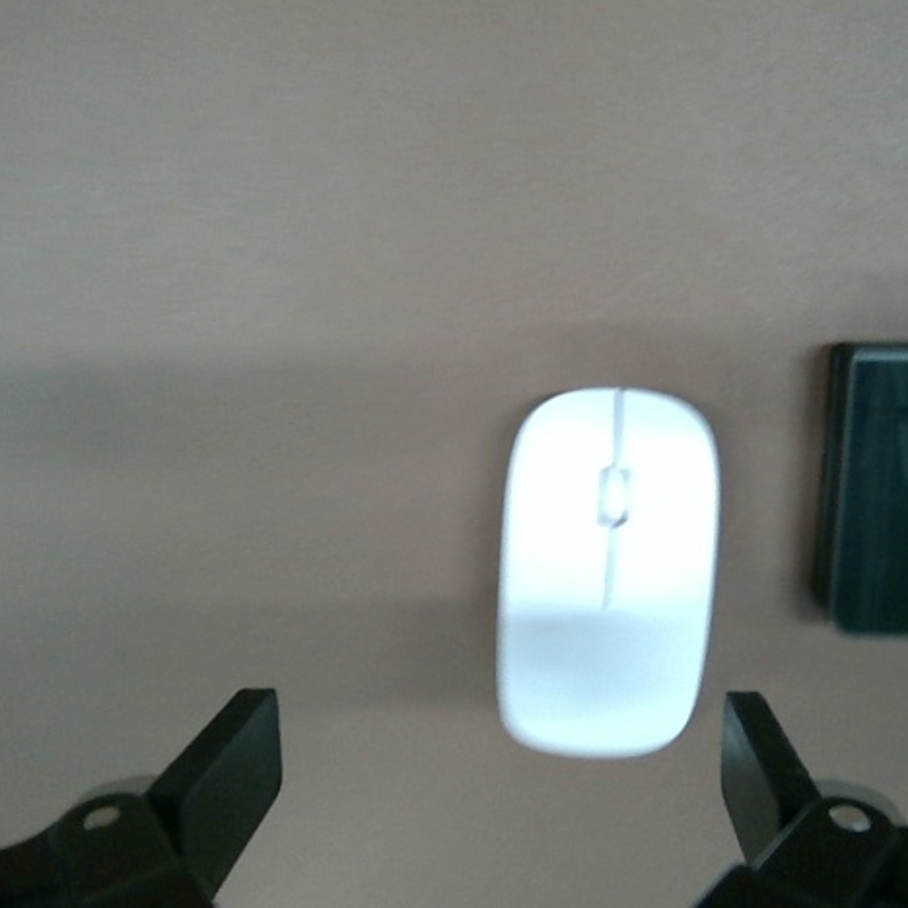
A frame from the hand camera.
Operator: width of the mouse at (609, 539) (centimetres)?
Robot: Something like 5.7 centimetres.
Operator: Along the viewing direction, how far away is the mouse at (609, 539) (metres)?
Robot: That's 0.197 metres.
